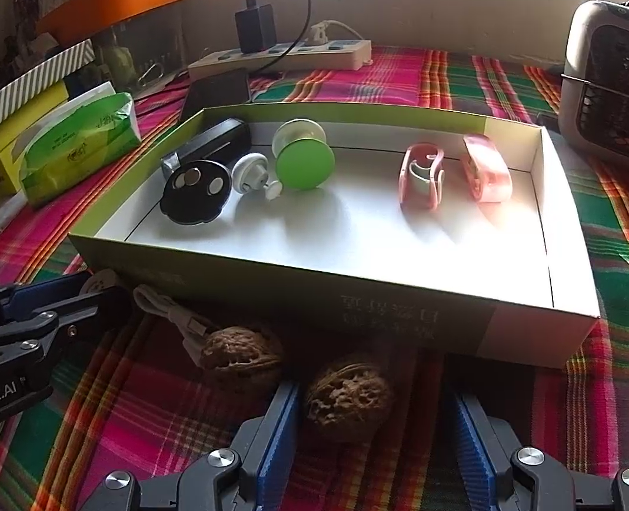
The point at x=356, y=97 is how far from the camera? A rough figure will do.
32 centimeters
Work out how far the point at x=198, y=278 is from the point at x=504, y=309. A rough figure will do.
11 centimeters
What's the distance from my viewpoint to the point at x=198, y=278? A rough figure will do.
14 centimeters
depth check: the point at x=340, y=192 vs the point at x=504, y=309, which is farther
The point at x=340, y=192
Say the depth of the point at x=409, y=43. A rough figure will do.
49 centimeters
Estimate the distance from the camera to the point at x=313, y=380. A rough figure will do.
11 centimeters
